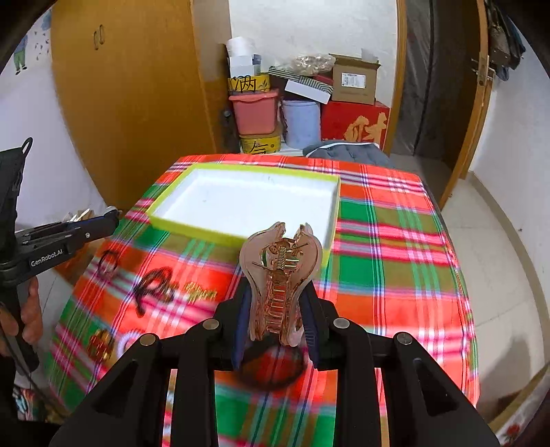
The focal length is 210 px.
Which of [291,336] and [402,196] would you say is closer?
[291,336]

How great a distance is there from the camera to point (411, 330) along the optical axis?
0.583 feet

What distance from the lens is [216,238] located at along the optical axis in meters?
0.269

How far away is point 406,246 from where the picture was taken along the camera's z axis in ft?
0.840

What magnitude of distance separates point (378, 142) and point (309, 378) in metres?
1.247

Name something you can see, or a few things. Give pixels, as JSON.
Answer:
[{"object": "thin black tie", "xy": [110, 263]}]

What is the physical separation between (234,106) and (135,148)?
48.4 cm

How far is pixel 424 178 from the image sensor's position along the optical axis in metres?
1.261

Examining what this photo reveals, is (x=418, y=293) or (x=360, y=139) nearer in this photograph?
(x=418, y=293)

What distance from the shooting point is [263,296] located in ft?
0.391

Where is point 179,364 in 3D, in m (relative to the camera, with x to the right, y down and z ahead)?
(-0.031, 0.044, 0.055)

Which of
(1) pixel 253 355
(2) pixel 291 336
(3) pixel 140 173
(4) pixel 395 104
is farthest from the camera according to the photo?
(4) pixel 395 104

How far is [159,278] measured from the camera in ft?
0.808

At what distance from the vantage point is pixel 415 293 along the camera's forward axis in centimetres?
20.6

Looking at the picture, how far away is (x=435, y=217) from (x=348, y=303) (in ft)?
0.775

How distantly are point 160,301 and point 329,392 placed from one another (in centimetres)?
21.4

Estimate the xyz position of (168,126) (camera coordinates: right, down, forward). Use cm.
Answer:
(-40.6, -40.6, 67.7)

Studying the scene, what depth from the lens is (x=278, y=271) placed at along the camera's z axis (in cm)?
11.9
